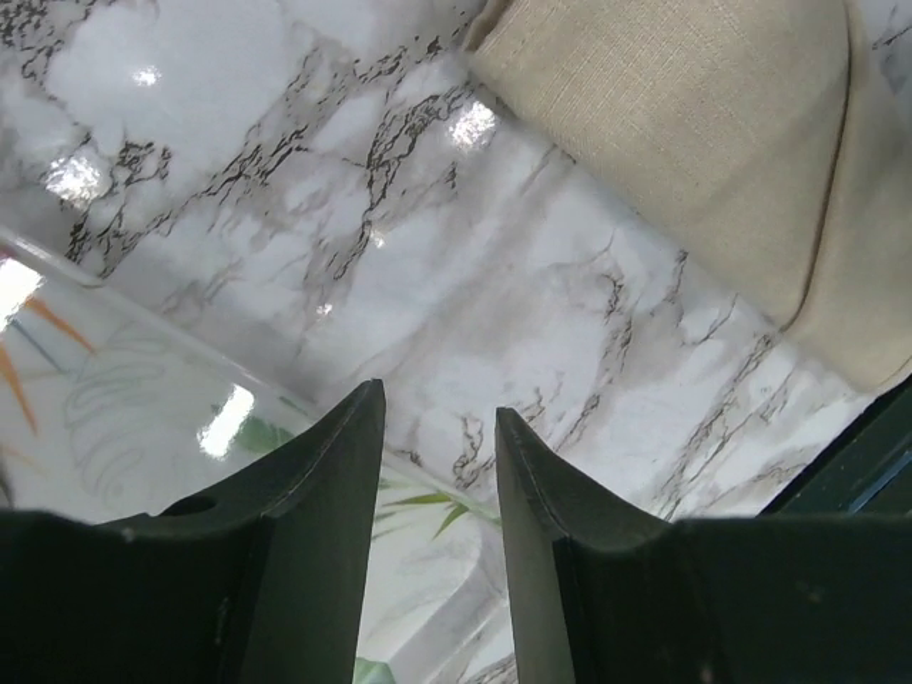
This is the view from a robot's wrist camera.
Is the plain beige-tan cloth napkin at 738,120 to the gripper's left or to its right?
right
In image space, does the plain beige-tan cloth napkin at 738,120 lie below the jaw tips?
no
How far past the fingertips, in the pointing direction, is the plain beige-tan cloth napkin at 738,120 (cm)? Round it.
8 cm
